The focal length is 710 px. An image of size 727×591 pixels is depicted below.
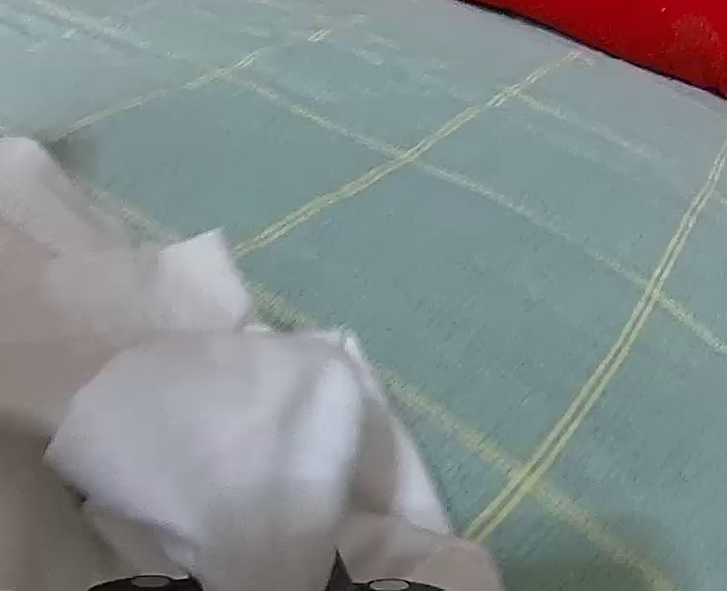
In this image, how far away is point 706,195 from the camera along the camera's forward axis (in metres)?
0.440

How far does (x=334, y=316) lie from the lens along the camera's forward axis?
298mm

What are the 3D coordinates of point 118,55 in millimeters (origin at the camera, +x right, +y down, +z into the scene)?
(-174, -182, 485)

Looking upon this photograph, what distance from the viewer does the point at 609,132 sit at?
0.481 metres

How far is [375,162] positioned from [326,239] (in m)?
0.080

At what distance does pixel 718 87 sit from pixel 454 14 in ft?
0.812

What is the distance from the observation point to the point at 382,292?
315 millimetres

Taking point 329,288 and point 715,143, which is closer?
point 329,288

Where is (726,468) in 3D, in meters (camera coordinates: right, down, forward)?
(0.158, 0.068, 0.272)

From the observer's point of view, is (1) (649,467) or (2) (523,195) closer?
(1) (649,467)

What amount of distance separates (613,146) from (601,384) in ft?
0.759

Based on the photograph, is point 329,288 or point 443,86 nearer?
point 329,288

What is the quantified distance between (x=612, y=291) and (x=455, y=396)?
0.395 ft

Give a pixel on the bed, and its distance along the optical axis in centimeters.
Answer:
(580, 190), 41.1 centimeters

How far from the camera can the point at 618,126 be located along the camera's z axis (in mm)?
491

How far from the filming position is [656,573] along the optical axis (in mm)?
231

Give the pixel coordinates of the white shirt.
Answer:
[217, 438]

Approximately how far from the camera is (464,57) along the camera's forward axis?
0.540 meters

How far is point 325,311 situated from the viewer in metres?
0.299
